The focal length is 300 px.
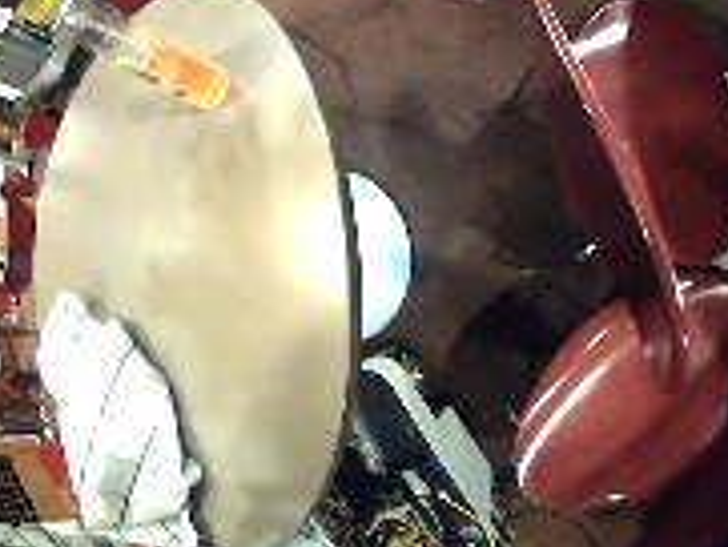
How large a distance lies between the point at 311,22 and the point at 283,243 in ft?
4.468

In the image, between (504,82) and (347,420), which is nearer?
(347,420)

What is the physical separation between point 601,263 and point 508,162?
404mm

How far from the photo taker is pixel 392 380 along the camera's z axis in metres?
0.698

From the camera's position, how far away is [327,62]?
1.008 metres

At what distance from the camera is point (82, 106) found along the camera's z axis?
1.360ft

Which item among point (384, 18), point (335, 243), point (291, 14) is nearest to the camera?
point (335, 243)

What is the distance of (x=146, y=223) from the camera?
283 millimetres

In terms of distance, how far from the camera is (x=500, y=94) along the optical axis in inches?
31.39

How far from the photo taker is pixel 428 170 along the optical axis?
913 mm

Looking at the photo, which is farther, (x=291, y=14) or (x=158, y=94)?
(x=291, y=14)

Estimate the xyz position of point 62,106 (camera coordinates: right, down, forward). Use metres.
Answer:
(-3.676, -1.610, 2.181)

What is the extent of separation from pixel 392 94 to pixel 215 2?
806mm

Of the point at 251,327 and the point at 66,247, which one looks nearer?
the point at 251,327

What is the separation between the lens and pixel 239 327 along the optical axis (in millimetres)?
229

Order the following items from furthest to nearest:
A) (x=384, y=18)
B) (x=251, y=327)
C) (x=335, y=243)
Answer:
(x=384, y=18)
(x=251, y=327)
(x=335, y=243)

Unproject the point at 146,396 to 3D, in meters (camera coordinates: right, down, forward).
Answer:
(-0.198, 0.136, 0.257)

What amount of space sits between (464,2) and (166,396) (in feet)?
4.325

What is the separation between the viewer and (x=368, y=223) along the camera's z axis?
3.030ft

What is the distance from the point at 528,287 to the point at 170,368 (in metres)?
0.866

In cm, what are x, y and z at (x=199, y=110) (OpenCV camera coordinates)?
(-16.6, -15.1, 24.4)

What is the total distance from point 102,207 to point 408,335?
0.860m

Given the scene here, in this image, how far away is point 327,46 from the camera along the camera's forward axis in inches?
39.39
